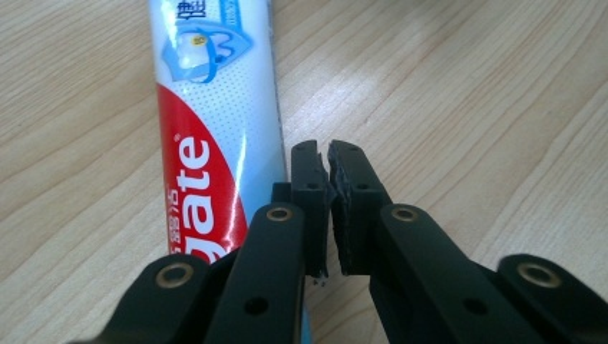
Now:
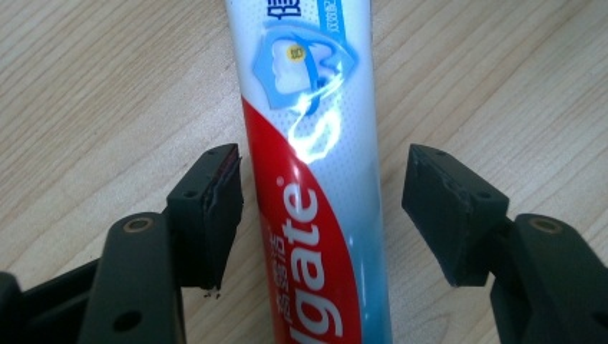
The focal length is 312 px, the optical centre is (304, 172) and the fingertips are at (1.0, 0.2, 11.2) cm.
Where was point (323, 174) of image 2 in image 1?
[216, 126]
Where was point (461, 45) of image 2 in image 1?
[359, 55]
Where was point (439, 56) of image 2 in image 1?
[342, 63]
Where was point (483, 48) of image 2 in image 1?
[380, 57]
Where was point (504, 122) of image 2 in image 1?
[405, 115]
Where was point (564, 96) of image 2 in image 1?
[454, 94]
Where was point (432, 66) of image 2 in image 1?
[336, 71]
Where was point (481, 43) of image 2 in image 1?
[377, 54]
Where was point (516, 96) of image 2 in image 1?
[413, 94]
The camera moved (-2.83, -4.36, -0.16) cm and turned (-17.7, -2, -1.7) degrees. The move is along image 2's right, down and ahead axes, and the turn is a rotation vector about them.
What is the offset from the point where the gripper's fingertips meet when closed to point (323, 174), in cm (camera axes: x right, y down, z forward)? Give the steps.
Same point in image 1: (216, 126)
Lens distortion: small
Without the rotation = (216, 126) rotated by (17.7, 2, 1.7) degrees = (222, 17)
Shift in y = 17 - 174 = -157 px
Pixels from centre = 17 - 172 = -155 px
Depth = (focal length * move down - pixels from centre * move ahead) / shift = (312 * (-4.36) - (-155) * (-0.16)) / (-157) = (-1360.32 - 24.8) / (-157) = -1385.12 / (-157) = 8.8 cm
Right of the camera = (x - centre x) * depth / focal length = (323 - 304) * 8.8 / 312 = 0.5 cm
Down from the camera = (y - centre y) * depth / focal length = (174 - 172) * 8.8 / 312 = 0.1 cm
Offset = (right, down, depth) - fingertips = (0.5, 0.1, 8.8) - (1.0, 0.2, 11.2) = (-0.5, -0.1, -2.4) cm
Would the fingertips close on that exact spot? yes
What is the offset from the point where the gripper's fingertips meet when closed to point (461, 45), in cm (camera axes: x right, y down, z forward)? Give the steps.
Same point in image 1: (359, 55)
Lens distortion: small
Without the rotation = (359, 55) rotated by (17.7, 2, 1.7) degrees = (388, -73)
Shift in y = -73 - 45 = -118 px
Pixels from centre = -73 - 172 = -245 px
Depth = (focal length * move down - pixels from centre * move ahead) / shift = (312 * (-4.36) - (-245) * (-0.16)) / (-118) = (-1360.32 - 39.2) / (-118) = -1399.52 / (-118) = 11.9 cm
Right of the camera = (x - centre x) * depth / focal length = (461 - 304) * 11.9 / 312 = 6.0 cm
Down from the camera = (y - centre y) * depth / focal length = (45 - 172) * 11.9 / 312 = -4.8 cm
Offset = (right, down, depth) - fingertips = (6.0, -4.8, 11.9) - (1.0, 0.2, 11.2) = (5.0, -5.0, 0.7) cm
Would the fingertips close on that exact spot? no
